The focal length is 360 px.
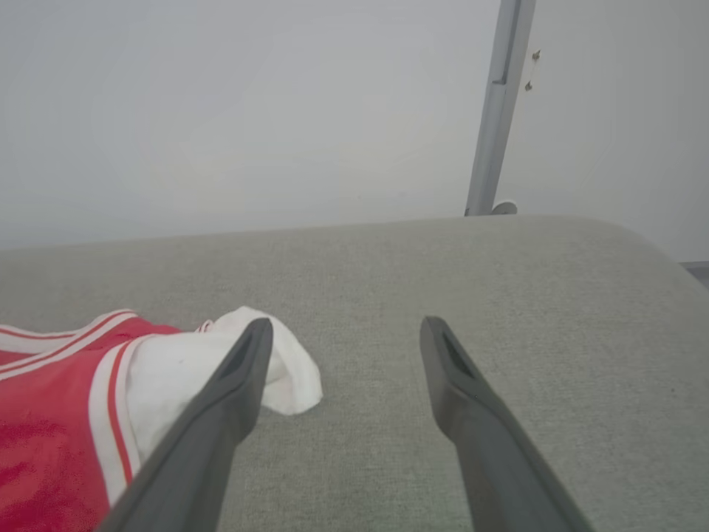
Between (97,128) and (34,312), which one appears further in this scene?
(97,128)

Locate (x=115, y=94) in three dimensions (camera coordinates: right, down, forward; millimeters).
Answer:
(-298, -215, 439)

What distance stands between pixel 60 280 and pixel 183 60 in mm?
288

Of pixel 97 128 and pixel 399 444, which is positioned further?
pixel 97 128

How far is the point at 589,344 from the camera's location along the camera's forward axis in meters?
0.270

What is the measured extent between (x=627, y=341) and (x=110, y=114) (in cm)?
59.7

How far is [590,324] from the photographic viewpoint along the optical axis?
28.6 centimetres

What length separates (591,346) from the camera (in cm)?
26.8

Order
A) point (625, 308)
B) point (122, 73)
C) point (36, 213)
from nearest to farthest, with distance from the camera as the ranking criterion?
1. point (625, 308)
2. point (122, 73)
3. point (36, 213)

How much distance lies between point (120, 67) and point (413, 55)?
0.358m

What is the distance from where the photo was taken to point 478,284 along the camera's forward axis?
0.319 m

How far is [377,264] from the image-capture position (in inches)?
13.45

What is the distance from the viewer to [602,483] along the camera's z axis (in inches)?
7.79

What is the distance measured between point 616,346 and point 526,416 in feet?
0.332

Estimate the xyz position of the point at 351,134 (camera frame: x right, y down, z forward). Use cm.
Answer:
(-0.4, -18.3, 50.8)

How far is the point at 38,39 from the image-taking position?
1.287 ft

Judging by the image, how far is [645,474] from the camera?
20.1 centimetres

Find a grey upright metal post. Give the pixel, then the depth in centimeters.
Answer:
(493, 111), 56.3 centimeters

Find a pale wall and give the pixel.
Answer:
(161, 111)
